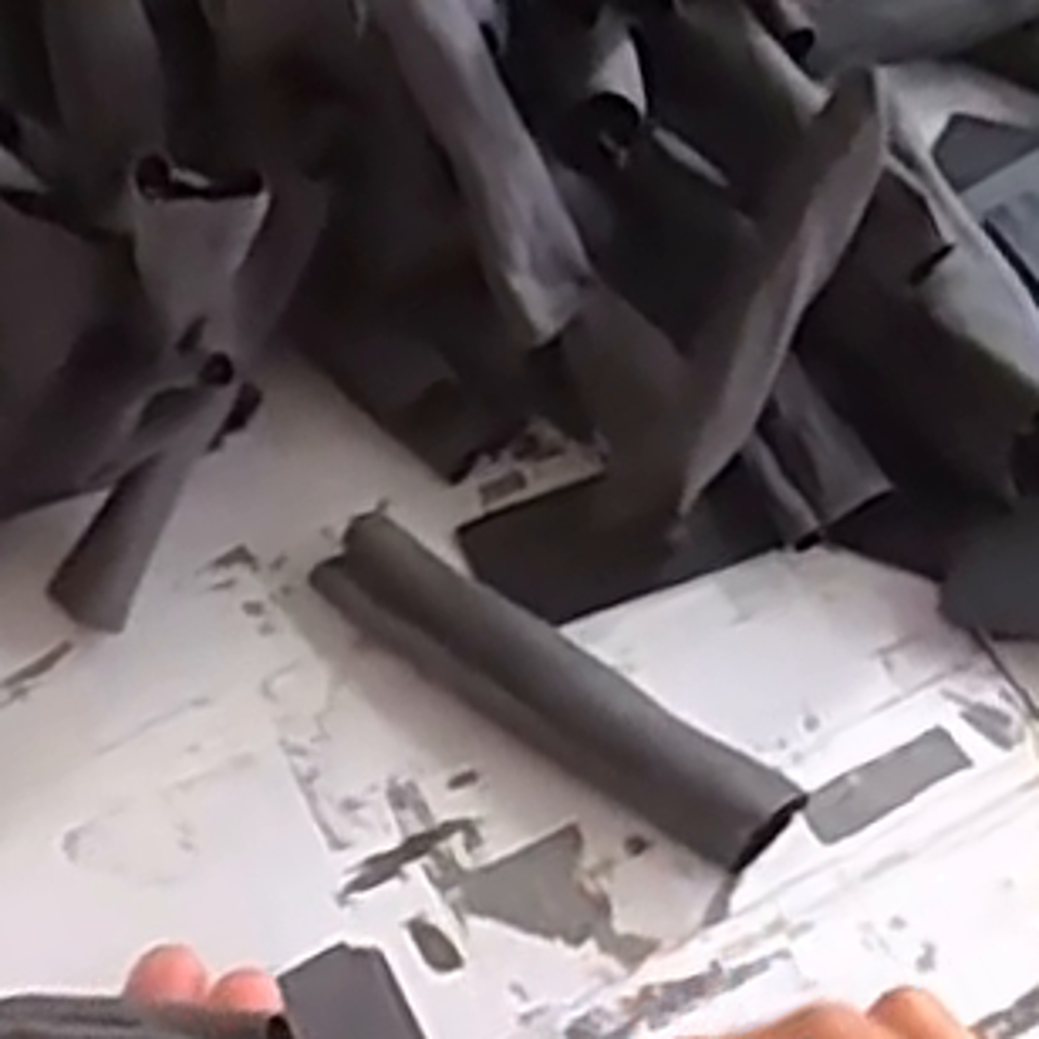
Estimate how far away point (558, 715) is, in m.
0.55
